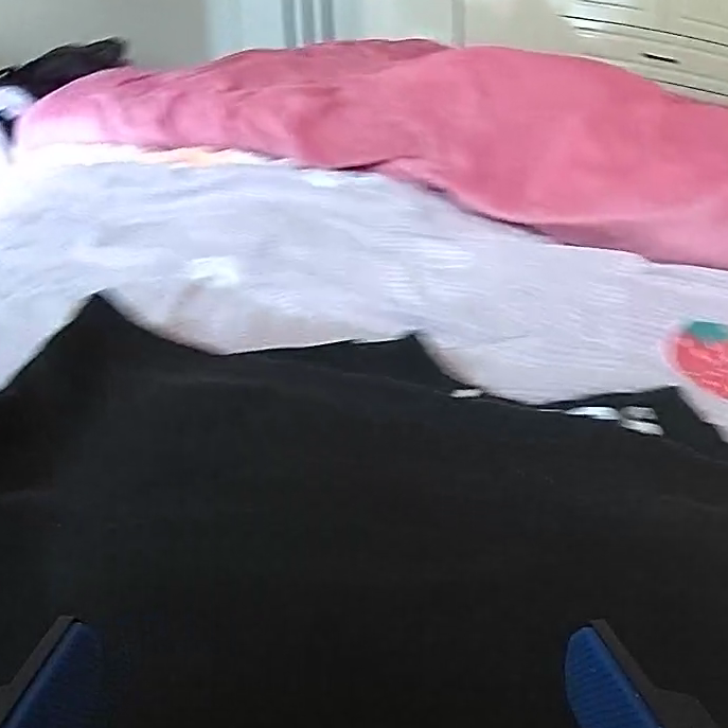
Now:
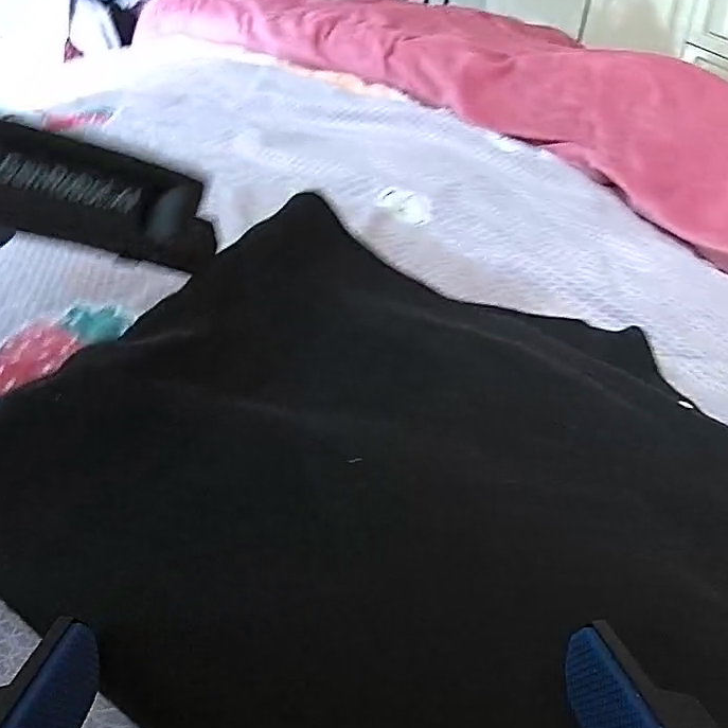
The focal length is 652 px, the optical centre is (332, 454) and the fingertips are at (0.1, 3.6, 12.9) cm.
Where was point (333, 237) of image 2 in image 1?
[121, 330]
